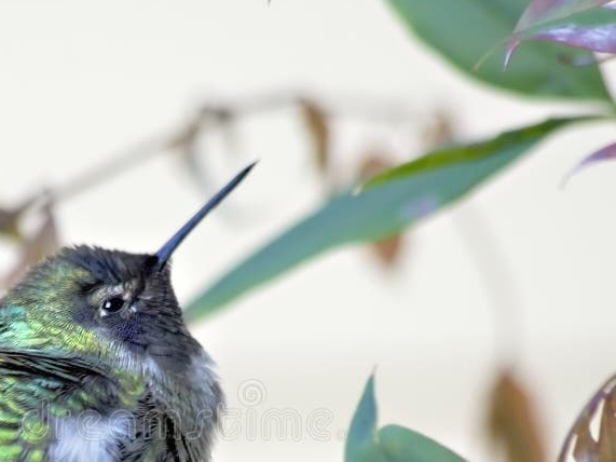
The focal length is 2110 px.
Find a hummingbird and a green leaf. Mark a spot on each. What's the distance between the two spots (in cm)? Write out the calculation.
Hummingbird: pixel (46, 453), depth ≈ 28.9 cm
Green leaf: pixel (377, 211), depth ≈ 23.9 cm
Difference in the image plane ≈ 5.0 cm
Depth difference = 28.9 - 23.9 = 5.0 cm
Total distance = √(difference in the image plane² + depth difference²) = √(5.0² + 5.0²) = 7.1 cm
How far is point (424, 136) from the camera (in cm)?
32.5
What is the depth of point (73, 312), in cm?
33.0
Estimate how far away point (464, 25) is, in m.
0.237
